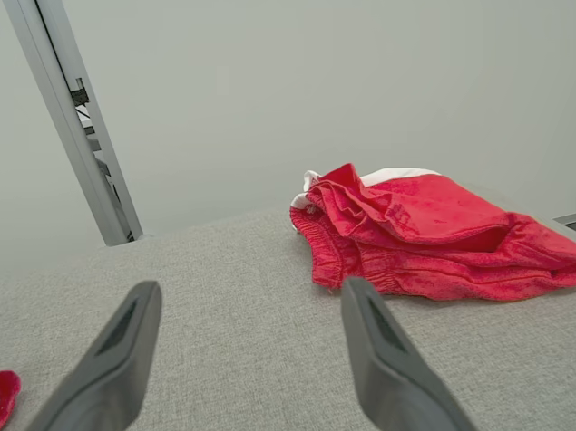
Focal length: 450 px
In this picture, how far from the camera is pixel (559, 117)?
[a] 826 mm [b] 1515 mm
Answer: [a] 826 mm
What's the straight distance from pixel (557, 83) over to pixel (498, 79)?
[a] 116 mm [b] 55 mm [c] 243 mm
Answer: [a] 116 mm
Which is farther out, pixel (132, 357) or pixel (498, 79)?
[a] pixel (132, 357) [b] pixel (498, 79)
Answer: [b] pixel (498, 79)
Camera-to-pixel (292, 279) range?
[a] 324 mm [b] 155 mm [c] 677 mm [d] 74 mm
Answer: [a] 324 mm
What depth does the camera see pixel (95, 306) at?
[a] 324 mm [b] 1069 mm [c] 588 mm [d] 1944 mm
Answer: [a] 324 mm
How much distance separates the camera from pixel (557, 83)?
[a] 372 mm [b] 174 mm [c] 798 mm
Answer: [c] 798 mm
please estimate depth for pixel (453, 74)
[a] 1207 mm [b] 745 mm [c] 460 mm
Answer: [b] 745 mm
